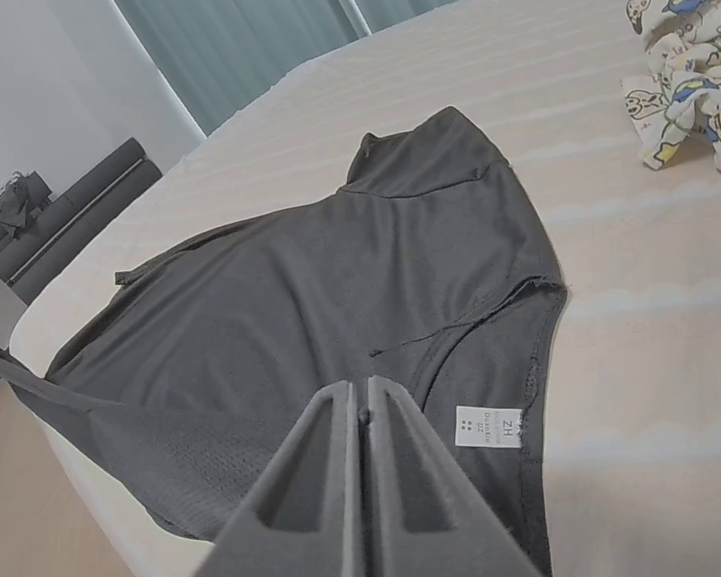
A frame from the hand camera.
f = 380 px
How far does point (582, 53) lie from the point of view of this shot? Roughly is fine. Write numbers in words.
thirty-seven centimetres
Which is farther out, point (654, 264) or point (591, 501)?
point (654, 264)
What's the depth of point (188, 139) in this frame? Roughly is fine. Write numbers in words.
two hundred thirty-eight centimetres
